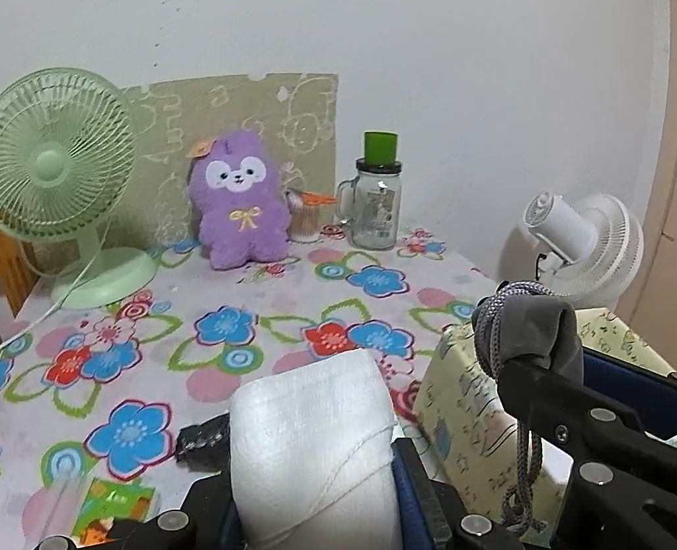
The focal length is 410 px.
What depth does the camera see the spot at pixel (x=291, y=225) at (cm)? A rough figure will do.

67

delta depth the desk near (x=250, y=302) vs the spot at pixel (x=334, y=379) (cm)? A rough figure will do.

40

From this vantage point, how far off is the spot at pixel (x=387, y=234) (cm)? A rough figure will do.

65

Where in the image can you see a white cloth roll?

(x=317, y=461)

